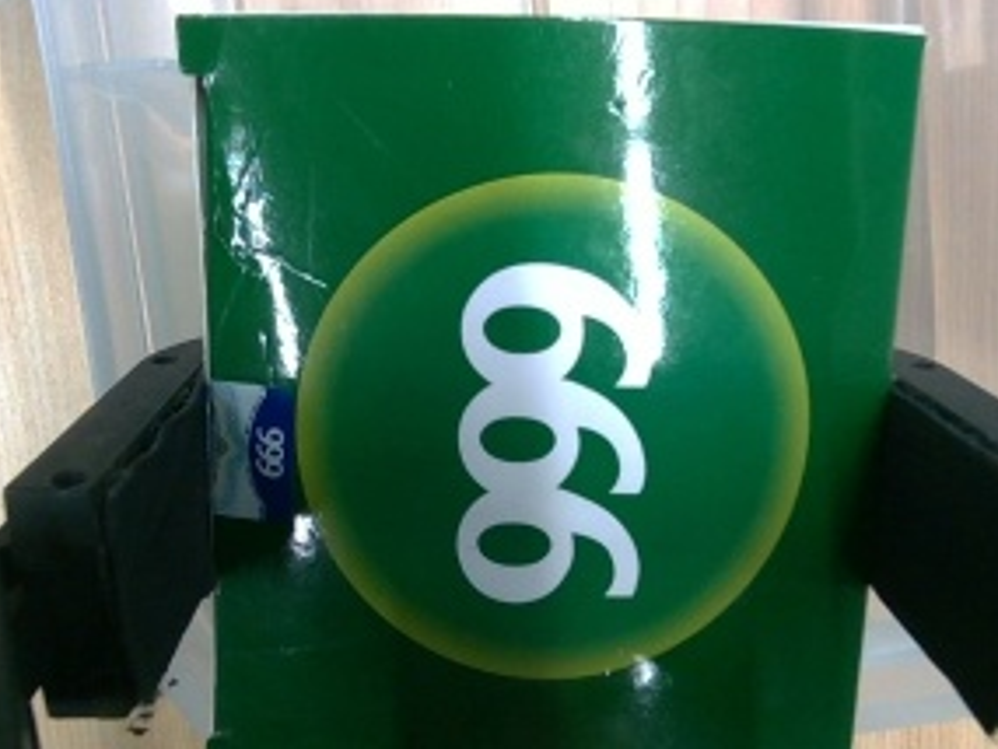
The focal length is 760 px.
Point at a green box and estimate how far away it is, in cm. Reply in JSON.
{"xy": [562, 397], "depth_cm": 7.6}
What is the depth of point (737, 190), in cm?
7.4
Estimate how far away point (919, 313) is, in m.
0.208
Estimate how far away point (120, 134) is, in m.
0.190
